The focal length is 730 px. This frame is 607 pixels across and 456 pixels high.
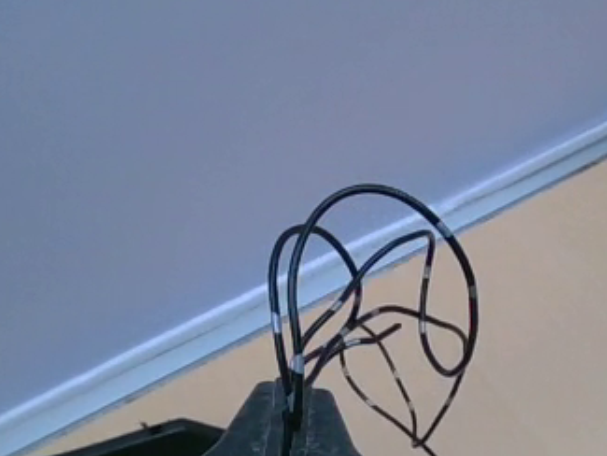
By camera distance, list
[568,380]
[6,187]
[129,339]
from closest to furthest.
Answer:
[6,187] < [568,380] < [129,339]

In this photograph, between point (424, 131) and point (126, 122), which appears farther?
point (424, 131)

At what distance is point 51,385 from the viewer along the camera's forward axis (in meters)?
0.55

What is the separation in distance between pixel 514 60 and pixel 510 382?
0.798ft

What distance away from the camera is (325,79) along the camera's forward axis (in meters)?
0.49

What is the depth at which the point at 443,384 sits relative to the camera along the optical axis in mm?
490

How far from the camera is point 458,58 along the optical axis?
537mm

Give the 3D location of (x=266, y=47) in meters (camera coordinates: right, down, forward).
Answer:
(-0.022, -0.108, 0.461)

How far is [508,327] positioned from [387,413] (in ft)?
0.36

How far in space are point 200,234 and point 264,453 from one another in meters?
0.43

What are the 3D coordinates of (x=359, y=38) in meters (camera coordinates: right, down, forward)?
(0.037, -0.121, 0.488)

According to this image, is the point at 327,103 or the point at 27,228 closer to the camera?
the point at 27,228

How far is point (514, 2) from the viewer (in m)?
0.53

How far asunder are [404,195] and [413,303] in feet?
0.29

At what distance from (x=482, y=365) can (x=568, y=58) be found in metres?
0.26

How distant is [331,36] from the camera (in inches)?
18.79

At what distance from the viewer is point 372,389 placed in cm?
49.6

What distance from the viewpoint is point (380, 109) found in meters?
0.53

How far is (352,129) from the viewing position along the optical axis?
0.53m

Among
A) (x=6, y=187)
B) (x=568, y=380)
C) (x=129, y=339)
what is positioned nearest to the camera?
(x=6, y=187)

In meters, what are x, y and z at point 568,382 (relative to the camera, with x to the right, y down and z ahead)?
(0.177, 0.102, 0.473)

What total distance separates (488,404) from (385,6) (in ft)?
0.87

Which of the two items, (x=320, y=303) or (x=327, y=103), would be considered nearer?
(x=327, y=103)
